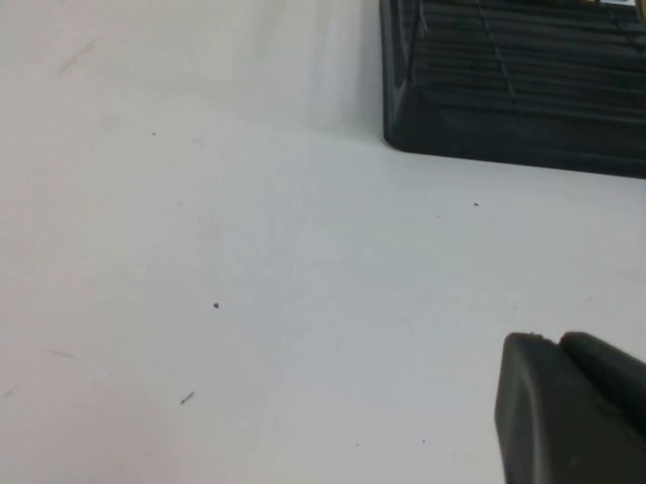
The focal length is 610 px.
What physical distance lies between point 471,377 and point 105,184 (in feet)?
0.774

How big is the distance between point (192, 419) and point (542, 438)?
201mm

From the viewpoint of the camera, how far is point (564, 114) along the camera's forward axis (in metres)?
0.382

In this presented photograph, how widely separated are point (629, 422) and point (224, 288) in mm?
242

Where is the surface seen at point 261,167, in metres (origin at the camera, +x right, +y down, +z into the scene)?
(-0.039, -0.050, 0.379)

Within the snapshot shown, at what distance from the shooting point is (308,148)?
39.5 cm

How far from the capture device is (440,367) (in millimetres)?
279

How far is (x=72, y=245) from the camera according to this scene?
330 mm

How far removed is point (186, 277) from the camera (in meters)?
0.315

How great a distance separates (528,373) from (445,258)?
0.764ft

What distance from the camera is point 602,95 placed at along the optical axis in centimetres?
41.7

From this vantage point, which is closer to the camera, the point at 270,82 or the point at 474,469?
the point at 474,469

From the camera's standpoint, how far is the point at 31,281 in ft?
1.022

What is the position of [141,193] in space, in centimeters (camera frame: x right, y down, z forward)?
(-10.7, -3.2, 36.0)

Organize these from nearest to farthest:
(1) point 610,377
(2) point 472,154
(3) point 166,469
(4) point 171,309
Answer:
(1) point 610,377, (3) point 166,469, (4) point 171,309, (2) point 472,154

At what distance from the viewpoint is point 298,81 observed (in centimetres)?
45.4

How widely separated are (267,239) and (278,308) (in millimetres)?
49

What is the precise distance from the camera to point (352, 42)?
0.501 m

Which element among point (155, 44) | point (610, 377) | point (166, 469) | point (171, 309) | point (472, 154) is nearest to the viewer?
point (610, 377)

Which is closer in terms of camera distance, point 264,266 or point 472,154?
point 264,266

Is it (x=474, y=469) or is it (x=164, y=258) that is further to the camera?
(x=164, y=258)

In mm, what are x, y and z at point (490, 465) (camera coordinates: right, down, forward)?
(65, 87, 246)

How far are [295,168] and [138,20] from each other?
23.4 cm
